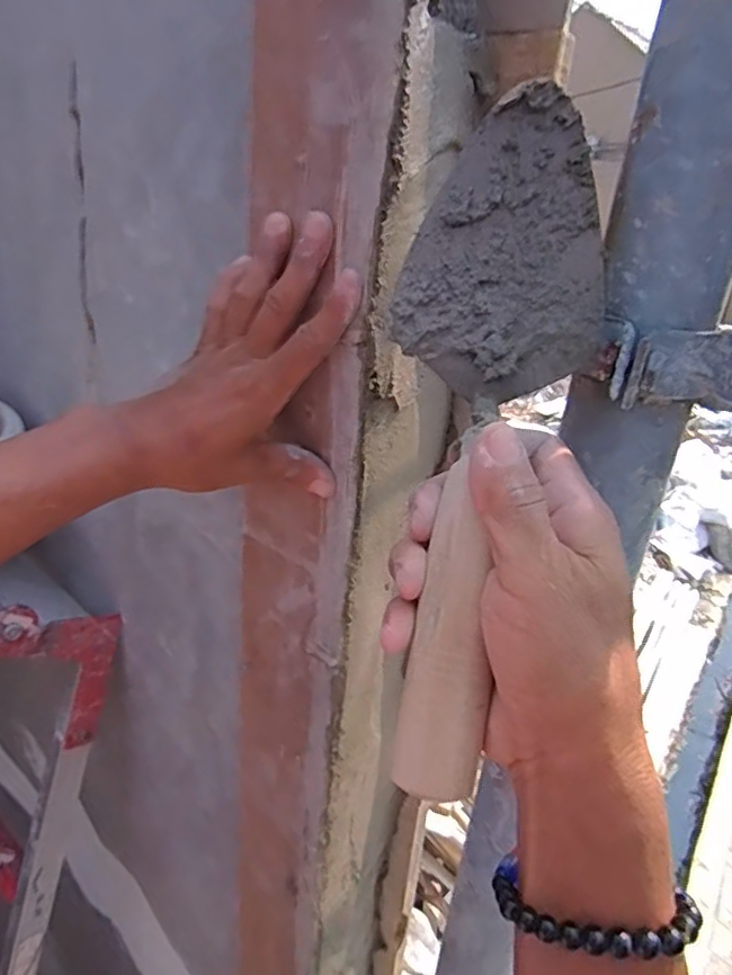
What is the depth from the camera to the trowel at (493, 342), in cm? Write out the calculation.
Edges: (469, 137), (469, 794)
True span across the view ≈ 26.2 cm
Span in the image = 794 − 137 = 657 px
Focal length ≈ 650 px
Depth = focal length × true span / span in the image = 650 × 26.2 / 657 = 25.9 cm
